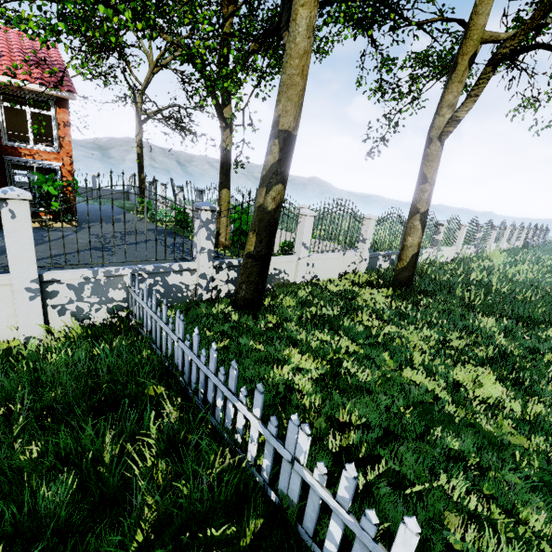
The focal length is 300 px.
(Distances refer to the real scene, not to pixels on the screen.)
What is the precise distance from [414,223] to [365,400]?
21.2 ft

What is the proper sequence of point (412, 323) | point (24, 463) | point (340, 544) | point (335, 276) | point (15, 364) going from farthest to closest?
point (335, 276) → point (412, 323) → point (15, 364) → point (24, 463) → point (340, 544)

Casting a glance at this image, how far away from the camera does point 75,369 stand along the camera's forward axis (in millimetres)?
4199

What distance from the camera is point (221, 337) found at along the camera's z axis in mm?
5718

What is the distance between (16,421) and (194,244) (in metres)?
4.45

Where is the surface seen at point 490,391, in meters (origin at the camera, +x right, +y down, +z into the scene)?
(3.30, 1.80, 4.63)

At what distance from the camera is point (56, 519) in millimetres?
2368

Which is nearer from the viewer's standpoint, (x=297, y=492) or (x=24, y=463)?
(x=297, y=492)

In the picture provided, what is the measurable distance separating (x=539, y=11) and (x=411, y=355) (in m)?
7.30

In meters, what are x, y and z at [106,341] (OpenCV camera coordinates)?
(-3.10, 1.21, 5.32)

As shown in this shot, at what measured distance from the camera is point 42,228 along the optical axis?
14.3m

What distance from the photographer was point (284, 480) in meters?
2.67

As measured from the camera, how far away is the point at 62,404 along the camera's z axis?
3675 mm

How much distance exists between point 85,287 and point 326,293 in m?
5.91

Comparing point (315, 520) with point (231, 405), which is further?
point (231, 405)

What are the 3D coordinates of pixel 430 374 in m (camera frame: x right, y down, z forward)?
(2.61, 1.67, 5.05)

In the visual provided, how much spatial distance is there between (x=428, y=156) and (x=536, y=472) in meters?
7.61

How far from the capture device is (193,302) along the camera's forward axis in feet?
22.3

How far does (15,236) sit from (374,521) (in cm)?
583

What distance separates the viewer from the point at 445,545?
8.98ft

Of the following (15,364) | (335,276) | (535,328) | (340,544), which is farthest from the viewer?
(335,276)

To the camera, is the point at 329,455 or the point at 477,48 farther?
the point at 477,48

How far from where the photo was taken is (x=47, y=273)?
503 centimetres
